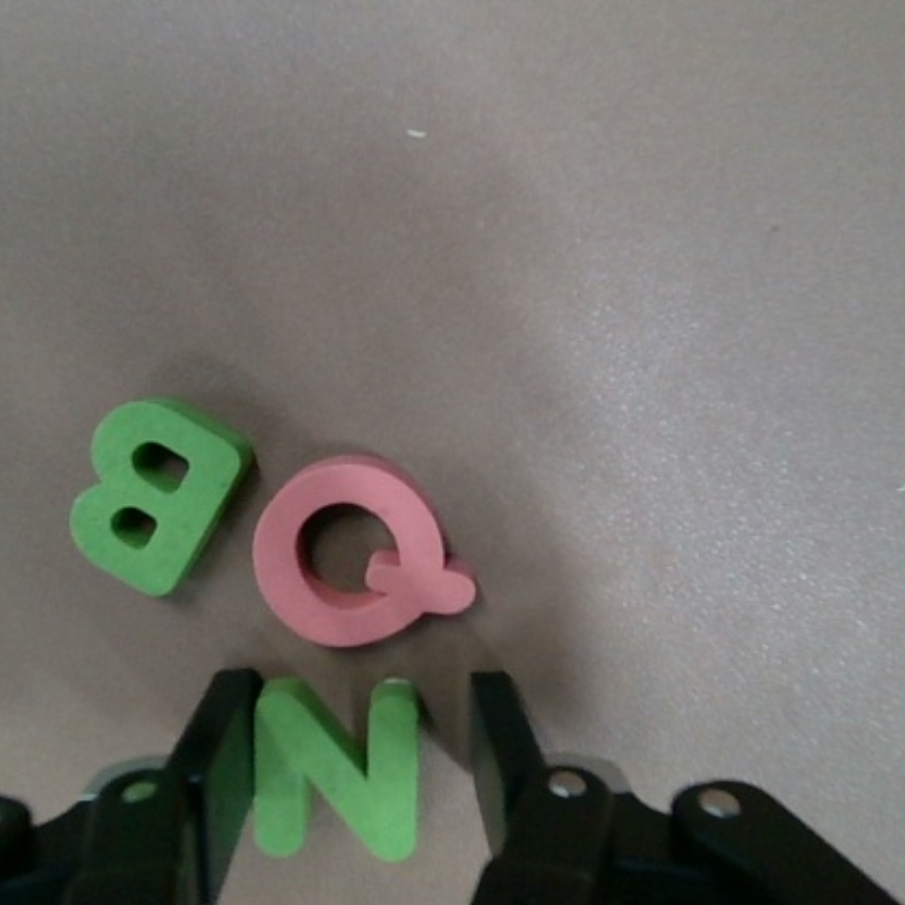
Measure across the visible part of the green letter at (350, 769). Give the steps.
Real span ~ 2.9 cm
Endpoints: (257, 767), (418, 771)
Apparent span = sqrt((418 - 257)**2 + (771 - 767)**2) = 161 px
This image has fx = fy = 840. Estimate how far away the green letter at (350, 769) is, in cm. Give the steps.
Depth = focal length * real span / apparent span = 840 * 2.9 / 161 = 15.1 cm
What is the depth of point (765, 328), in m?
0.15
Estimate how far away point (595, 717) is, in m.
0.15
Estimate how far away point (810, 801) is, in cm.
15.5
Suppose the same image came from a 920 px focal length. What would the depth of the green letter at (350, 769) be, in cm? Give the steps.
Depth = focal length * real span / apparent span = 920 * 2.9 / 161 = 16.6 cm
